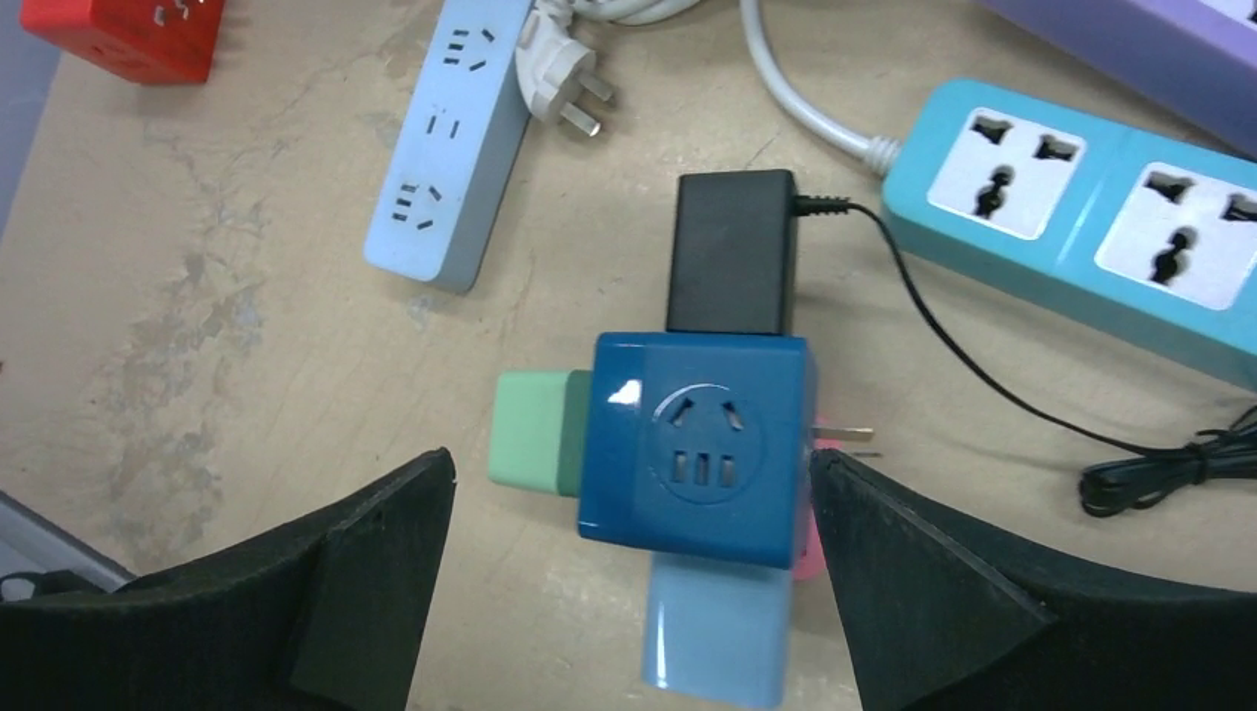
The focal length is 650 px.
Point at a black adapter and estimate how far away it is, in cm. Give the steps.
Position in the image: (730, 254)
Opposite edges: (673, 246), (794, 256)
Size in the image = sqrt((794 - 673)**2 + (256 - 246)**2) = 121 px
True size ~ 3.5 cm
Depth = focal length * true size / size in the image = 650 * 3.5 / 121 = 18.8 cm
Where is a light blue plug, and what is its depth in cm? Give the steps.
Position in the image: (715, 630)
Opposite edges: (646, 622), (787, 640)
Size in the image = sqrt((787 - 646)**2 + (640 - 622)**2) = 142 px
True size ~ 4.0 cm
Depth = focal length * true size / size in the image = 650 * 4.0 / 142 = 18.3 cm
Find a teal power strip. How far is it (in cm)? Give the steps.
Position in the image: (1084, 208)
Opposite edges: (1059, 312), (1134, 128)
Size in the image = sqrt((1134 - 1059)**2 + (312 - 128)**2) = 199 px
True size ~ 5.5 cm
Depth = focal length * true size / size in the image = 650 * 5.5 / 199 = 18.0 cm
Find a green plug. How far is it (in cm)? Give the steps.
Position in the image: (531, 431)
Opposite edges: (532, 490), (544, 370)
Size in the image = sqrt((544 - 532)**2 + (490 - 370)**2) = 121 px
True size ~ 4.0 cm
Depth = focal length * true size / size in the image = 650 * 4.0 / 121 = 21.5 cm
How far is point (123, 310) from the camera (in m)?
0.366
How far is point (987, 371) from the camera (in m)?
0.215
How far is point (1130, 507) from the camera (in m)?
0.196
